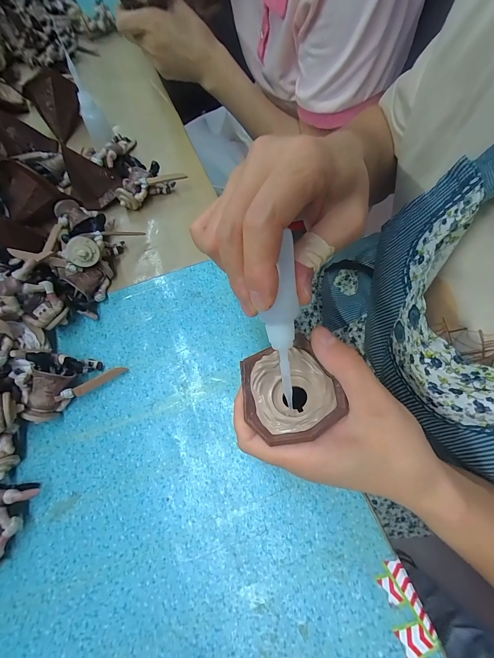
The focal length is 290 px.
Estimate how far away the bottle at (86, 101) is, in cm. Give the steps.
Endpoints: (58, 36), (111, 141)
Real size ≈ 13.2 cm
Size in the image = sqrt((111 - 58)^2 + (141 - 36)^2) = 118 px
Depth = focal length * real size / size in the image = 290 * 13.2 / 118 = 32.4 cm
